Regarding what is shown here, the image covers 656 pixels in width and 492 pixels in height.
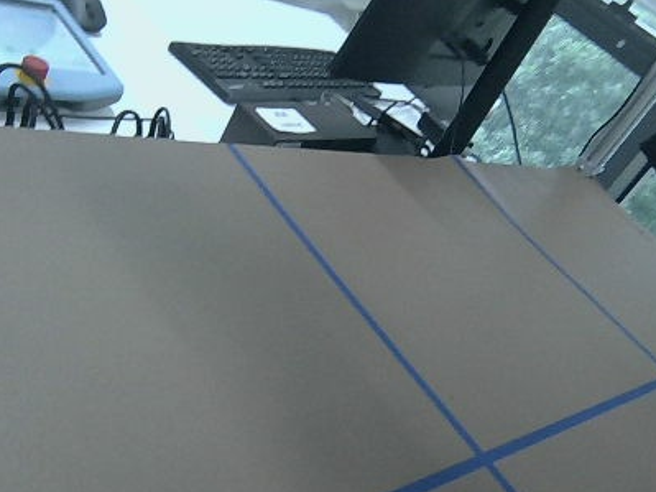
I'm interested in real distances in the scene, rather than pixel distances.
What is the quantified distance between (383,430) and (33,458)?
0.256 metres

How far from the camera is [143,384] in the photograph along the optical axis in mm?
470

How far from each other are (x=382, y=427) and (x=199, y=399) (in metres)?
0.144

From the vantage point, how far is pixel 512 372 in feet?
2.324

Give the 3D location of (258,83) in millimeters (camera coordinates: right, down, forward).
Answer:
(-107, -251, 1193)

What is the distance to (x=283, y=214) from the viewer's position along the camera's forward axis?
730 mm

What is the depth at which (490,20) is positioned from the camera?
1189mm

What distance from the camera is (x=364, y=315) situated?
66.2cm

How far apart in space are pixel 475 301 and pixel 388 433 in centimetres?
26.9

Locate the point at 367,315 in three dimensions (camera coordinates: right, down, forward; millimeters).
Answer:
(34, 60, 664)

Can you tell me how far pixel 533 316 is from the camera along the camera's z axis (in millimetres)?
826

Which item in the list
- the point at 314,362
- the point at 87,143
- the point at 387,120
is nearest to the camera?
the point at 314,362

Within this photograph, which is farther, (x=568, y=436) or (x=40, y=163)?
(x=568, y=436)

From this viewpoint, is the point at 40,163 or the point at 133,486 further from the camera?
the point at 40,163

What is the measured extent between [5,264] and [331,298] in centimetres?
27.3

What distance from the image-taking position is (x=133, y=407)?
17.77 inches

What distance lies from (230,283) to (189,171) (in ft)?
0.503

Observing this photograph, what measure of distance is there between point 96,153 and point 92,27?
19.59 inches

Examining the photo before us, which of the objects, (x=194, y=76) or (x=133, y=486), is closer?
(x=133, y=486)

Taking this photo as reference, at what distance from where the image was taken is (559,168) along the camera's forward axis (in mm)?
1328

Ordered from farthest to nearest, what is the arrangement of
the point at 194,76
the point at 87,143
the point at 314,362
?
the point at 194,76, the point at 87,143, the point at 314,362

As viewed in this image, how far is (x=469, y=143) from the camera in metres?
1.236

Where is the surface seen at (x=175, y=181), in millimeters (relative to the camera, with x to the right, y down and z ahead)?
(-137, -57, 679)
